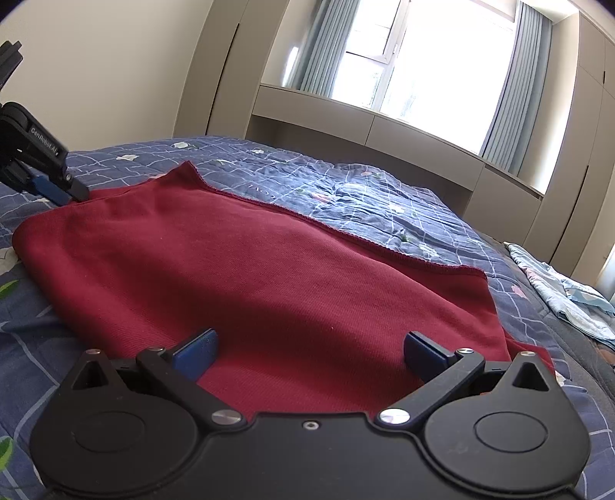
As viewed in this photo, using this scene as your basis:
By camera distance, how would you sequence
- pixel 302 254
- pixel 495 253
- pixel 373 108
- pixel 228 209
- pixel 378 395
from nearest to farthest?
1. pixel 378 395
2. pixel 302 254
3. pixel 228 209
4. pixel 495 253
5. pixel 373 108

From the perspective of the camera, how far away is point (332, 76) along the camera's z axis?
1727mm

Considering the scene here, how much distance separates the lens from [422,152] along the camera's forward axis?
1441mm

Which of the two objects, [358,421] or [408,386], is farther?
[408,386]

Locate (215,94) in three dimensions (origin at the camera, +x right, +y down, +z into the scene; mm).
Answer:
(-612, -1084, 1523)

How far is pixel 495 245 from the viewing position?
93.0 centimetres

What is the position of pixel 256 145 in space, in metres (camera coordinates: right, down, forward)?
(-0.216, -0.462, 1.037)

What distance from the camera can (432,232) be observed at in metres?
0.55

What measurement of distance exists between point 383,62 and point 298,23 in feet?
2.37

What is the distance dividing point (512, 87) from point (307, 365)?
7.917ft

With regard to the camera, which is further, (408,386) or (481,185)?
(481,185)

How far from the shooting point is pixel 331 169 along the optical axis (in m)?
1.01

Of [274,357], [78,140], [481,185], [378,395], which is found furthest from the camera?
[481,185]

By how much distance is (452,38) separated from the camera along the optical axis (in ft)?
4.99

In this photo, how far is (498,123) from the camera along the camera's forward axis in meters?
1.59

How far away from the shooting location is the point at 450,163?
142.4 cm

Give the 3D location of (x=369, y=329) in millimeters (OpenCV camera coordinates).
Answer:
(35, 39, 169)

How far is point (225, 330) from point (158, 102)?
185.4cm

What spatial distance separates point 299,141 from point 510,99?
1.64 meters

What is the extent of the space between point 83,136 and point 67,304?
146.2 centimetres

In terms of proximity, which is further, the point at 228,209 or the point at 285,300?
the point at 228,209

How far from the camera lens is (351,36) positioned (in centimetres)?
169.0

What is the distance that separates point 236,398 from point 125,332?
0.220ft
